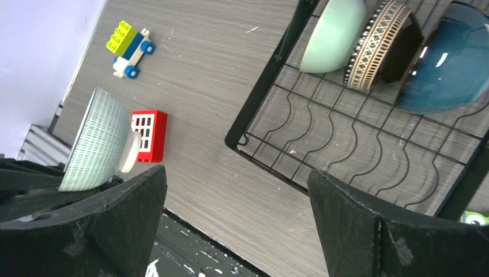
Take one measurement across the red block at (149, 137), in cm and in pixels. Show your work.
Real size ≈ 9.9 cm
Edge pixels: (149, 110), (149, 161)
Size in pixels = 161 − 110 = 51 px
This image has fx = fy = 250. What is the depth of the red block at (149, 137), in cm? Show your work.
Distance from the camera = focal length × real size ÷ size in pixels = 250 × 9.9 ÷ 51 = 48.5 cm
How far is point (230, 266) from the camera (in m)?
0.410
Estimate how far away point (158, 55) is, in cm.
53.8
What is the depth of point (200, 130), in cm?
47.1
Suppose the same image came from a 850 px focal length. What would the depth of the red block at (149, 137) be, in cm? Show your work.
Distance from the camera = focal length × real size ÷ size in pixels = 850 × 9.9 ÷ 51 = 165.0 cm
